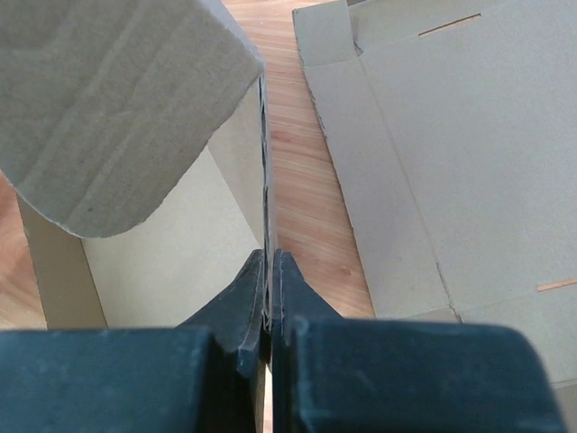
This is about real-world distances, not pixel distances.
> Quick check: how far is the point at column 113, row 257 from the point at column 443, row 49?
37.8 cm
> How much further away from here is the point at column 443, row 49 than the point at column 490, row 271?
7.0 cm
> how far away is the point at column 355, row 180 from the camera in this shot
34.8 cm
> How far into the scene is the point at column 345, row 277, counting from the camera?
32.6 cm
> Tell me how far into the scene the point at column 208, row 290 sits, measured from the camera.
34.3 cm
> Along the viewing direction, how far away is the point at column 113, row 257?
37.3 cm
